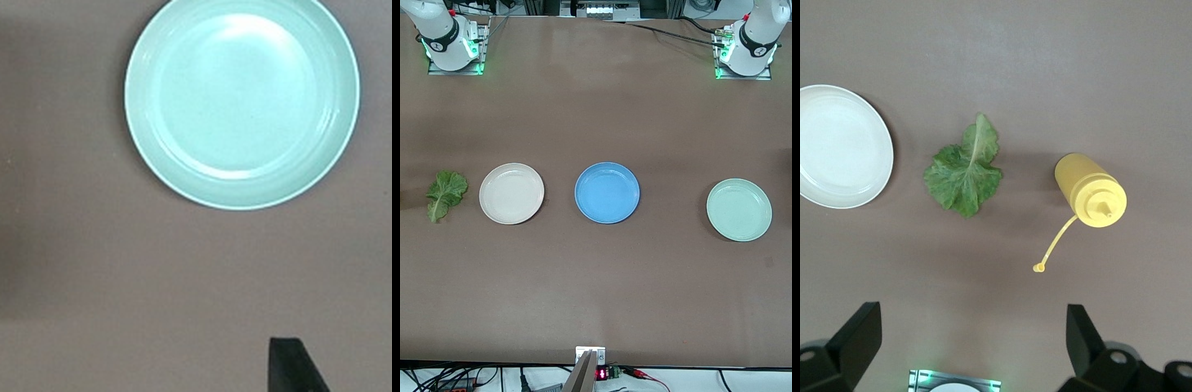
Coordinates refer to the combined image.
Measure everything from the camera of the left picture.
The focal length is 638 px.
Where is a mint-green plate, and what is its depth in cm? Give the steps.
Position in the image: (241, 92)
Edges: (124, 93), (359, 93)
Apparent size = 359 - 124 = 235 px
True size ≈ 20.0 cm
Distance from the camera = focal length · true size / apparent size = 638 · 20.0 / 235 = 54.3 cm
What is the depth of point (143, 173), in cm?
56.5
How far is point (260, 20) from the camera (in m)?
0.540
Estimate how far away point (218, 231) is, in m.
0.572
